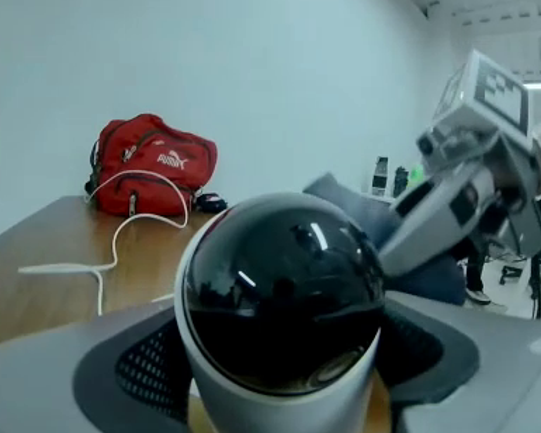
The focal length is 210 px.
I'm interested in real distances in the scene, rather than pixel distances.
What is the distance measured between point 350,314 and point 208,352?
6.4cm

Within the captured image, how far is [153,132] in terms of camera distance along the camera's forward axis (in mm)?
577

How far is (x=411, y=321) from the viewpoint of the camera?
0.08m

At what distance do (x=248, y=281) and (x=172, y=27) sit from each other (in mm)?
985

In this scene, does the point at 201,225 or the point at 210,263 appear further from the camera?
the point at 201,225

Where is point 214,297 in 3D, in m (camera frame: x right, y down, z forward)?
(-0.024, 0.035, 0.088)

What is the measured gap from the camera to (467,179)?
0.11 meters

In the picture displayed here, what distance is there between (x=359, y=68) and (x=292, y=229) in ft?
4.88

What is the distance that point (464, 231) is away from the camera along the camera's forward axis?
0.359 ft

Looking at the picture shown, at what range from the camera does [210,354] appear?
0.276ft

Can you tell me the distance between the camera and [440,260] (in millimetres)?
124

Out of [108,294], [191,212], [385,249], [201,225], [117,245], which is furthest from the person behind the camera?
[191,212]

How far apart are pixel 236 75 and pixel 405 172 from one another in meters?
1.13

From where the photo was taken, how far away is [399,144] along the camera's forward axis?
149.8 centimetres

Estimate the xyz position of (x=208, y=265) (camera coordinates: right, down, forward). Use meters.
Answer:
(-0.028, 0.022, 0.093)

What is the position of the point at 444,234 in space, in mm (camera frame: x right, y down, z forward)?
(112, 14, 114)

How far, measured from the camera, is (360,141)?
1.26m

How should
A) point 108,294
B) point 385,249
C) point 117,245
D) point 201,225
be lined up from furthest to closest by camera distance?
point 201,225
point 117,245
point 108,294
point 385,249

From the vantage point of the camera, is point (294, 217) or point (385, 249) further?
point (385, 249)

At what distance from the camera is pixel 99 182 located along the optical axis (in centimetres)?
51.8

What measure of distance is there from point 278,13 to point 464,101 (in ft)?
3.73

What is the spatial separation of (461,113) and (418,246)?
10.2cm

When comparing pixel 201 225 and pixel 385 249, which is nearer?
pixel 385 249
